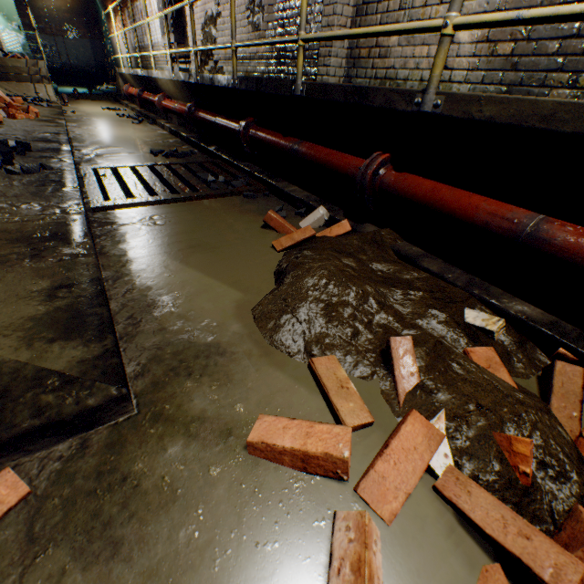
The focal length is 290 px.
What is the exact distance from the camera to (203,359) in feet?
4.01

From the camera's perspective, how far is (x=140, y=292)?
1.56 meters

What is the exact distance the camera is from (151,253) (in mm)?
1904

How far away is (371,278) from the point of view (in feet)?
5.45

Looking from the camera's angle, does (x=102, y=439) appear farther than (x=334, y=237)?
No

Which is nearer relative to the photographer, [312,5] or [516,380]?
[516,380]

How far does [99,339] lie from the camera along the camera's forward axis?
1100mm

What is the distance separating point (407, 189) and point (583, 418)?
139 centimetres

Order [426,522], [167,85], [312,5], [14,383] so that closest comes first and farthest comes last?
[426,522], [14,383], [312,5], [167,85]

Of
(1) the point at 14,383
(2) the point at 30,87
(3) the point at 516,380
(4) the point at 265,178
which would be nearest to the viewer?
(1) the point at 14,383

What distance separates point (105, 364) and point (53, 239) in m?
1.14

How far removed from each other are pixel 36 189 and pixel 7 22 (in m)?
17.4

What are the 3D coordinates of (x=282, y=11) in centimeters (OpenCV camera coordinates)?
(-14, -412, 429)

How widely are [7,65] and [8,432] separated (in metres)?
11.4

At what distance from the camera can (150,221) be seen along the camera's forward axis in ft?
7.58

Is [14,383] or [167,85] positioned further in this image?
[167,85]

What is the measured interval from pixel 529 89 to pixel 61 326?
3.41 m

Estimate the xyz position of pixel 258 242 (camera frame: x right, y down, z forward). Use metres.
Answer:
(-0.24, -0.37, 2.15)

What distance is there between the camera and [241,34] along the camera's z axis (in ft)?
17.5

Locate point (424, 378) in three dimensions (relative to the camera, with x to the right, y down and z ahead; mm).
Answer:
(508, 330, 1118)

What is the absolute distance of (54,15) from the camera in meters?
17.1

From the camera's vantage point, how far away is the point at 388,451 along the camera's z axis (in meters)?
0.89

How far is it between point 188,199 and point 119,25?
16.7 meters
